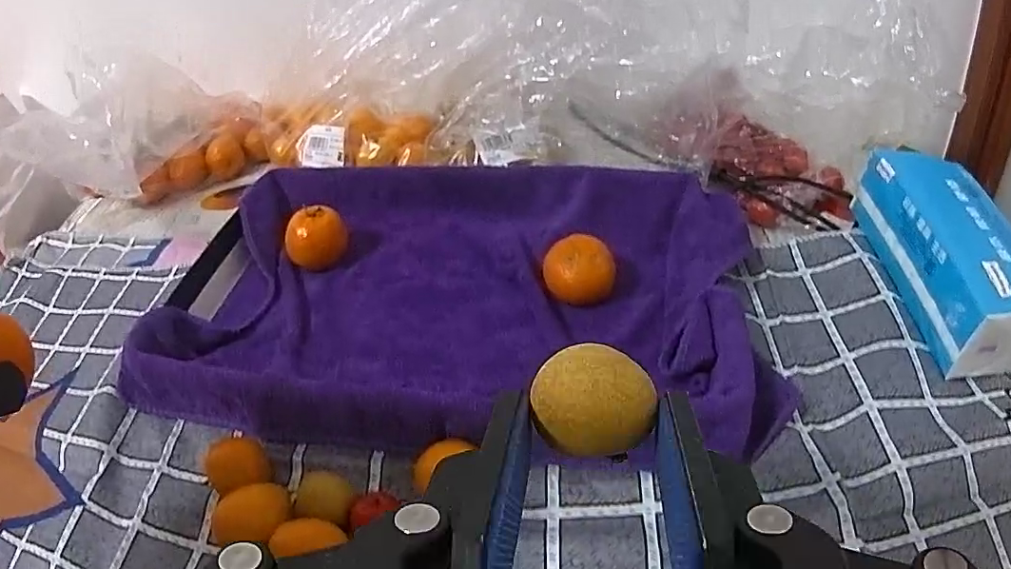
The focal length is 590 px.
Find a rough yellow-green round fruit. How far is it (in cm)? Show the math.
Position in the image: (590, 395)
Opposite edges: (530, 399), (656, 399)
Span in pixels = 656 − 530 = 126 px
Actual span ≈ 2.6 cm
Depth = focal length × actual span ÷ span in pixels = 590 × 2.6 ÷ 126 = 12.2 cm
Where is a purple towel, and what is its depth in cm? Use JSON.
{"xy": [394, 348], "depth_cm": 31.0}
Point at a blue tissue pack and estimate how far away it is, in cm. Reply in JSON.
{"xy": [986, 304], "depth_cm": 26.0}
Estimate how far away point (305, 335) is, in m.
0.31
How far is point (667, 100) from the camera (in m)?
0.39
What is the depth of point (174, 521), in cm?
21.1
